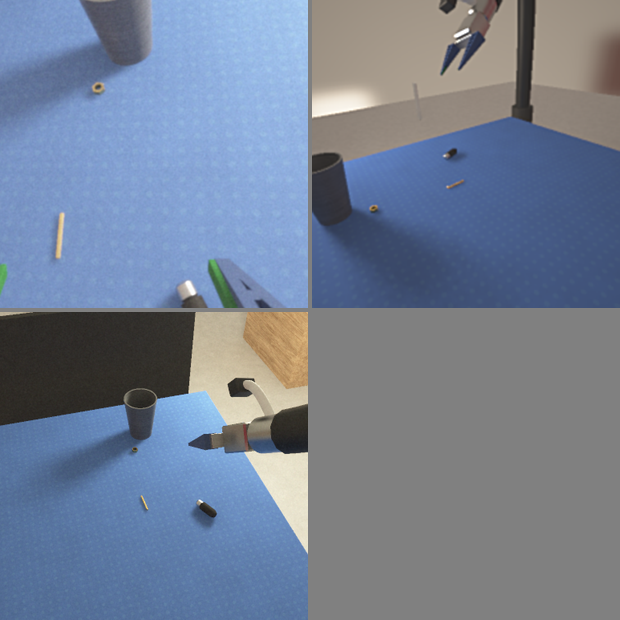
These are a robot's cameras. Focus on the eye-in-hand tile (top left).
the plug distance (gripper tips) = 8in
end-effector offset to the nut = left 0in, then up 0in, then forward 13in
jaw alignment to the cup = right 1in, then up 3in
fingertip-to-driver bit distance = 10in
